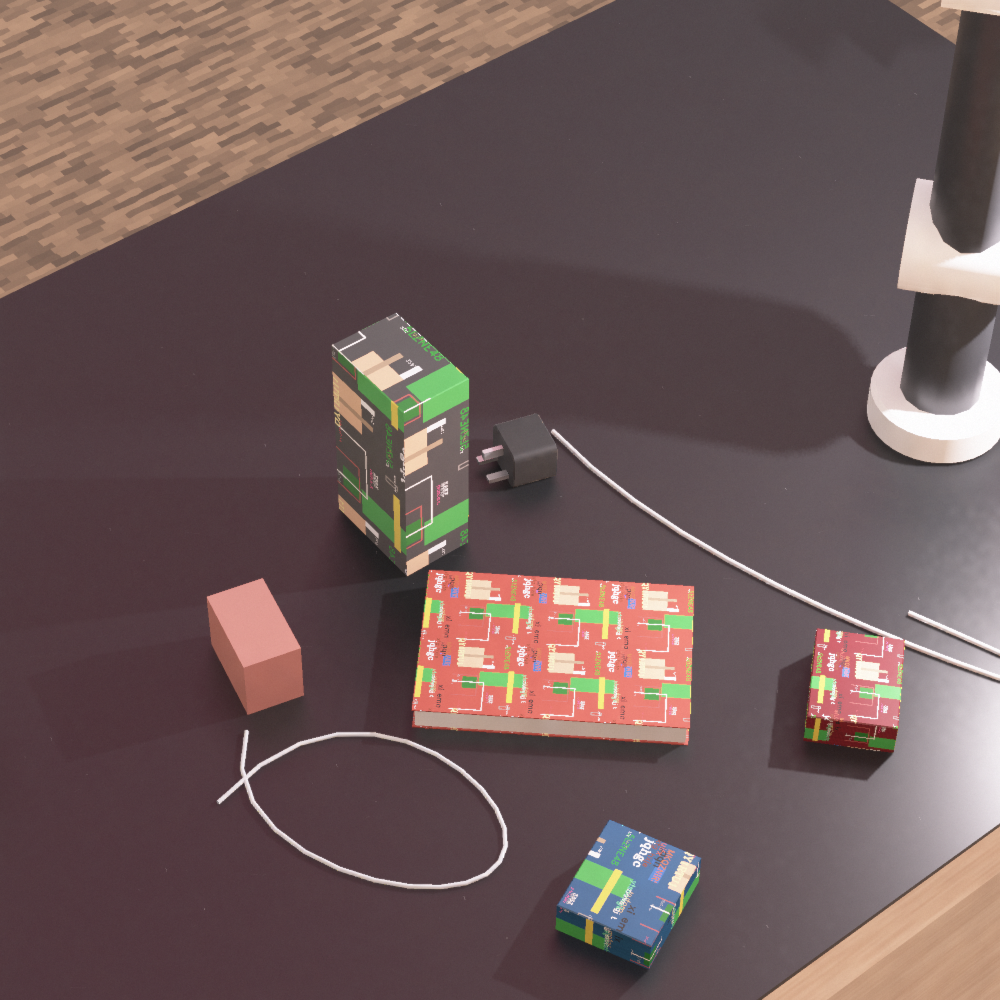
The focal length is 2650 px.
Query: Give the 3D distance separating the charger located at <521, 451> and the block located at <255, 646>.
Result: 1.0 ft
Query: Would the charger located at <521, 451> be more than 5 ft from the camera in this shot?
Result: Yes
Query: Depth to the box located at <854, 690>, please.
Result: 6.4 ft
